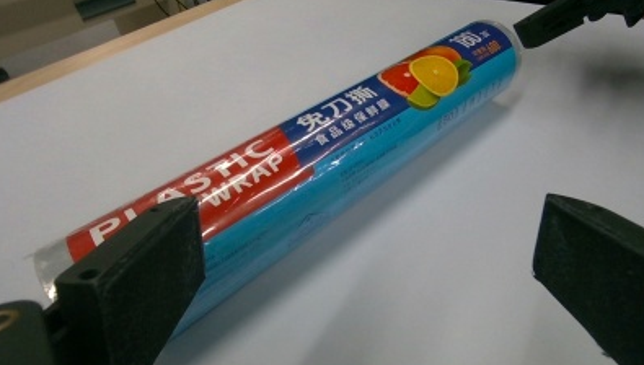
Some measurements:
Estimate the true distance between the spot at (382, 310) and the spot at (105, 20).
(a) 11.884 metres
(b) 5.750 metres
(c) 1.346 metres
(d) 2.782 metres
(c) 1.346 metres
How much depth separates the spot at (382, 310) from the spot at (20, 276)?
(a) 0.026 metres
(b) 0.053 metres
(a) 0.026 metres
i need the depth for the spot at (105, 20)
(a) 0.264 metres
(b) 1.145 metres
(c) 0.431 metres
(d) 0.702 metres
(b) 1.145 metres
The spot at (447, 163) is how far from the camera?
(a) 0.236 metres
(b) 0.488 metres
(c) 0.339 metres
(a) 0.236 metres
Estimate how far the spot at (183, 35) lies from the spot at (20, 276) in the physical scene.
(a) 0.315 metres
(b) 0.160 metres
(a) 0.315 metres
